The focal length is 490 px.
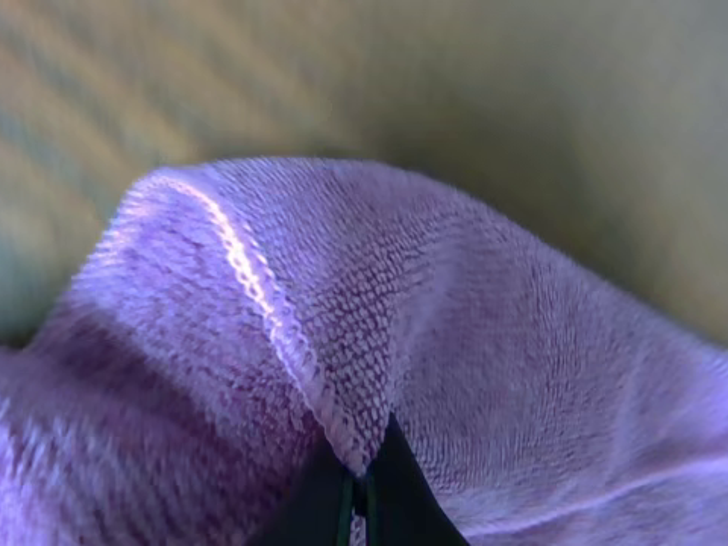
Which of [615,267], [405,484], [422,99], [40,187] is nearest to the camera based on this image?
[405,484]

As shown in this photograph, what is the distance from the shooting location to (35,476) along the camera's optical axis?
9.4 cm

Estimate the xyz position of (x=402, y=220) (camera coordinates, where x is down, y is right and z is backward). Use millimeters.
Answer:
(-13, 10, -123)

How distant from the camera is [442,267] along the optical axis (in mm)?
128

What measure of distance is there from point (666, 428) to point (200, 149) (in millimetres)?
182

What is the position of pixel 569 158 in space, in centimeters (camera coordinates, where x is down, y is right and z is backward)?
(-3.6, 6.5, -15.6)

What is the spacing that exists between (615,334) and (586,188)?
0.164ft

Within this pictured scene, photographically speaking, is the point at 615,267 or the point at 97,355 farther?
the point at 615,267

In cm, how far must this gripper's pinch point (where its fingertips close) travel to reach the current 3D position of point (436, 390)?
4.0

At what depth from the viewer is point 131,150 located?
0.109 m

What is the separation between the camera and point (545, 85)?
155mm

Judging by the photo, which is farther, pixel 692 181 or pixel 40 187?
pixel 692 181

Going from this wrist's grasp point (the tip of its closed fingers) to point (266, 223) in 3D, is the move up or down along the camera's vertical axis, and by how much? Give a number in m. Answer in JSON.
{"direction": "up", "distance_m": 0.045}

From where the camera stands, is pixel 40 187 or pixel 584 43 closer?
pixel 40 187

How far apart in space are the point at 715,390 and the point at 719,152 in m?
0.089

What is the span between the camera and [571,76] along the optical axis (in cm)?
15.9

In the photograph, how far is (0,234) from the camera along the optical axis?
0.099 metres

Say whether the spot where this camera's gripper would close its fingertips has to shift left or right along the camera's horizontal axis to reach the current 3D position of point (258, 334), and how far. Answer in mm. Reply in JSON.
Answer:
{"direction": "left", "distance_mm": 23}

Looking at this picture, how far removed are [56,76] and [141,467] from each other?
0.281 ft

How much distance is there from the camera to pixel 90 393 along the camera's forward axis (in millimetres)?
107

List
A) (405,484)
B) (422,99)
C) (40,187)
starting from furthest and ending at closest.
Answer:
(422,99) > (40,187) > (405,484)

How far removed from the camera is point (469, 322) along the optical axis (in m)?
0.137

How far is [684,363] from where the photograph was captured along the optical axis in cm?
17.9

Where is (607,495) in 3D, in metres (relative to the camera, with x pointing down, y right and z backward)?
(0.078, 0.086, -0.174)

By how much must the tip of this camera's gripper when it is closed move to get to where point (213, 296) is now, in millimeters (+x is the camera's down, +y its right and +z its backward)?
(-29, -34, -20)

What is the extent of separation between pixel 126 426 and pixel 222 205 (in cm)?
5.3
